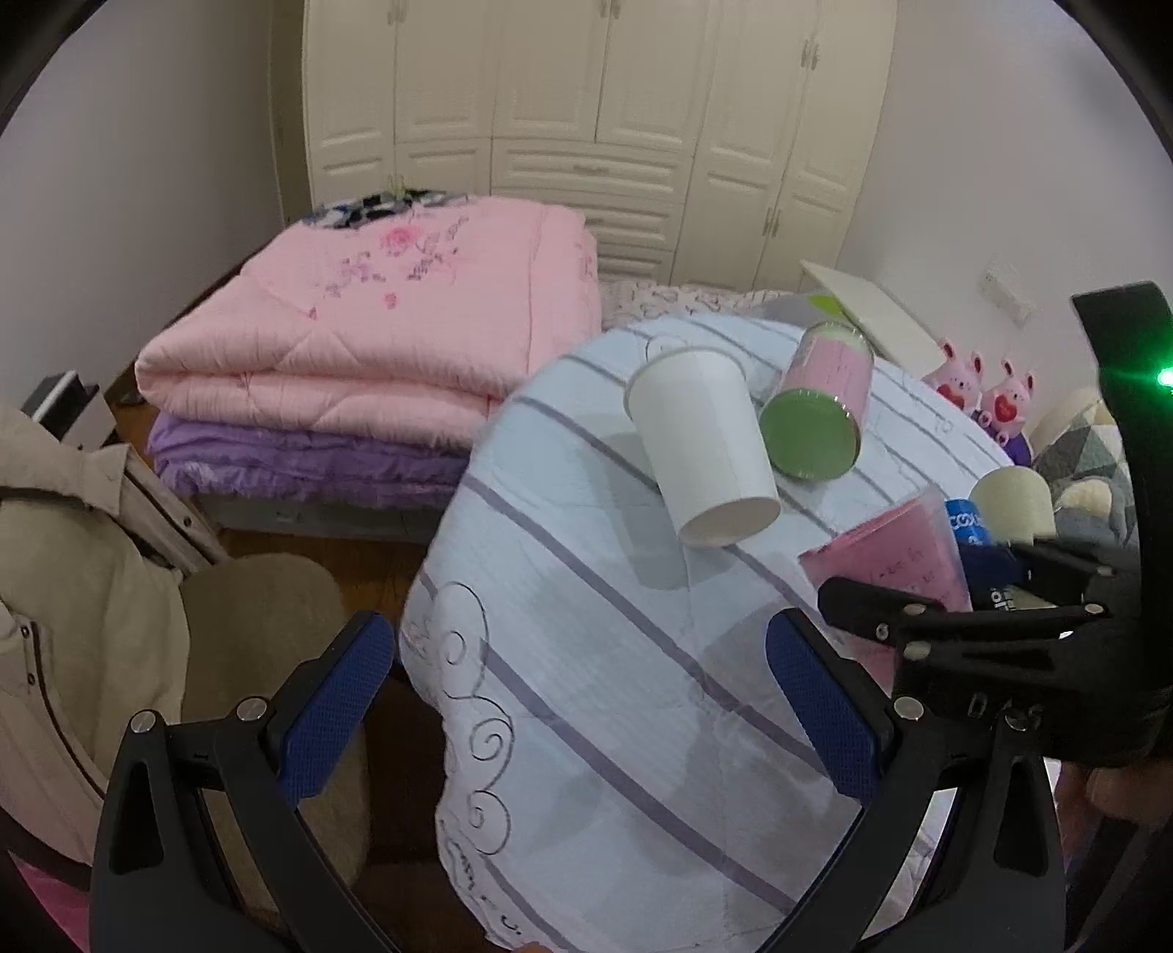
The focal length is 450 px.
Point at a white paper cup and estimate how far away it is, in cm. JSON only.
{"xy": [690, 408], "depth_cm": 20.8}
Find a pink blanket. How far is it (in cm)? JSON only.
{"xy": [388, 329], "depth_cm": 62.9}
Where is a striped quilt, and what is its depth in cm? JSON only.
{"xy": [637, 792], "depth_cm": 14.0}
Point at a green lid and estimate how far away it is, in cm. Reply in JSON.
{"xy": [808, 432], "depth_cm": 24.0}
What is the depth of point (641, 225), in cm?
162.6
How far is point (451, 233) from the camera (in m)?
0.91
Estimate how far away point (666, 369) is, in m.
0.22
